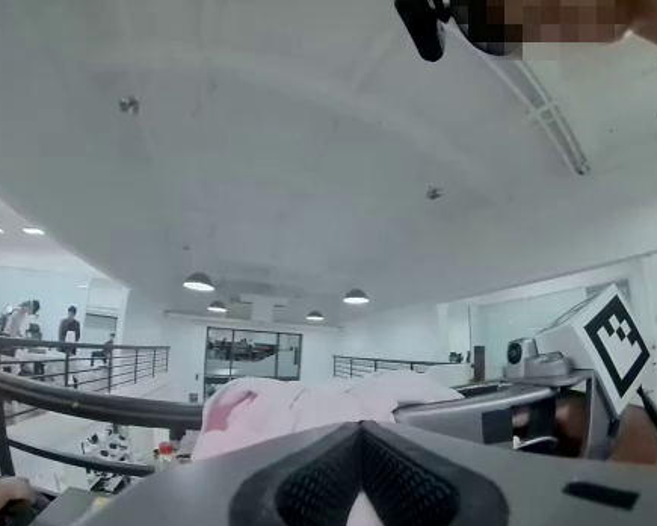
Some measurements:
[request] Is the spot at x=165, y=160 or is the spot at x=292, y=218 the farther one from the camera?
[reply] spot at x=292, y=218
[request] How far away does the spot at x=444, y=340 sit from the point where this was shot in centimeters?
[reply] 379
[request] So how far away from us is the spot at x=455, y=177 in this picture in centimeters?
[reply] 273
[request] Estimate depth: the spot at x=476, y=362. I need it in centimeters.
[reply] 277
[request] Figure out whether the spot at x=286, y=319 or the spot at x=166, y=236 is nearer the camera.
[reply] spot at x=166, y=236
